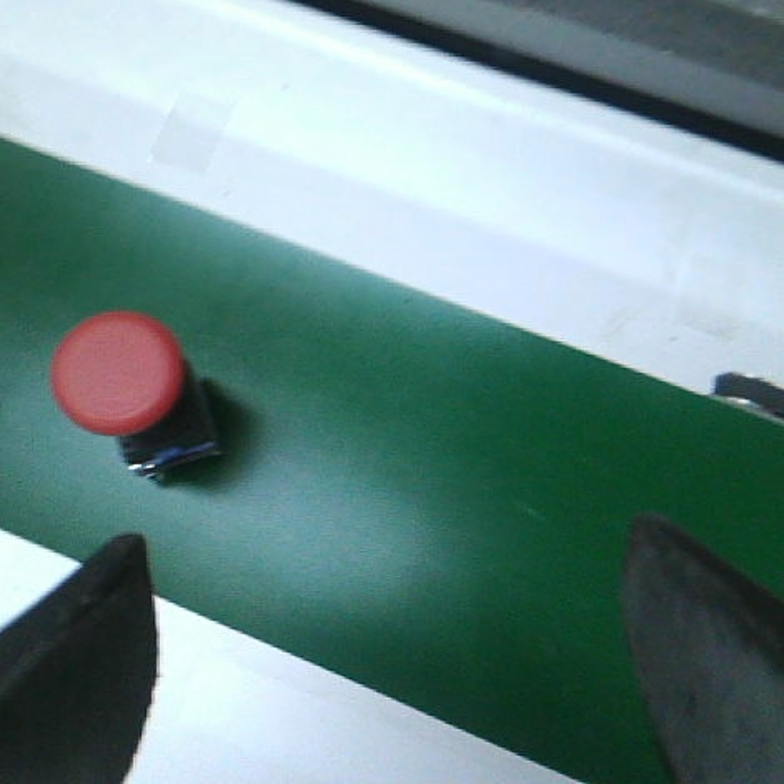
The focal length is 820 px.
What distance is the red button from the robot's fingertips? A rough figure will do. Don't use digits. Thirteen centimetres.
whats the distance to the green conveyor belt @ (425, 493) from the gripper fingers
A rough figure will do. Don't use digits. Eighteen centimetres.
